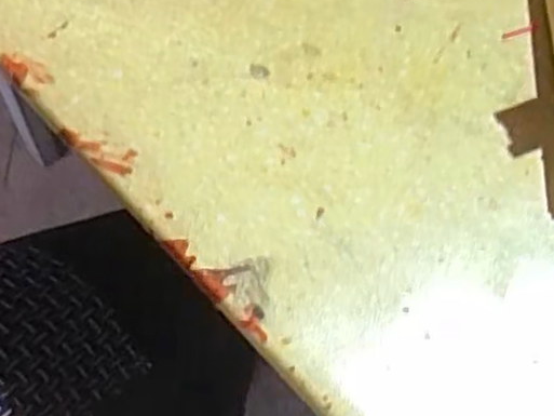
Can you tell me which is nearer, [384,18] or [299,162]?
[299,162]

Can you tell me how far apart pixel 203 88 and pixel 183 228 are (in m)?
0.055

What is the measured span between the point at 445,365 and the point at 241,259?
0.235 ft

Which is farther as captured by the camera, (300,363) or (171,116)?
(171,116)

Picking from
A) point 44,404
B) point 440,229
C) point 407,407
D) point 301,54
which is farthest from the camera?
point 44,404

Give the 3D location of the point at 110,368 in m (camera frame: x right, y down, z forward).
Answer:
(-0.098, 0.095, 0.441)

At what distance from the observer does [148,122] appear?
262 mm

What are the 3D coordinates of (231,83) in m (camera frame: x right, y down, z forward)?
(-0.016, -0.044, 0.272)

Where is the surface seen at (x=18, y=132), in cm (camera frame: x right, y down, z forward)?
(-34.9, -10.2, 102.0)

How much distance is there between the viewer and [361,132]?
0.881 ft

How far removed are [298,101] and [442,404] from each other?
11.5cm

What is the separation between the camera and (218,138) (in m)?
0.263

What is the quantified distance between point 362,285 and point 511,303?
4.8 centimetres

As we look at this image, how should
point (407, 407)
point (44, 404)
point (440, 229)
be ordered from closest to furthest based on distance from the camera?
point (407, 407)
point (440, 229)
point (44, 404)

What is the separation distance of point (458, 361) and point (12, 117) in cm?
89.6

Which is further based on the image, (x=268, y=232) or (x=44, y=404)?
(x=44, y=404)

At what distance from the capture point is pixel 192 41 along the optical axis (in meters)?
0.279

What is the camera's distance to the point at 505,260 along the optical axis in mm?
250

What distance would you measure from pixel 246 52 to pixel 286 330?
4.17 inches

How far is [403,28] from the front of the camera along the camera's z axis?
289mm

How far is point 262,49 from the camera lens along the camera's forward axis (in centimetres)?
28.0

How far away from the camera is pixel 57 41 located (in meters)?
0.272

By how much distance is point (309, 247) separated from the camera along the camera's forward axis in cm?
24.7
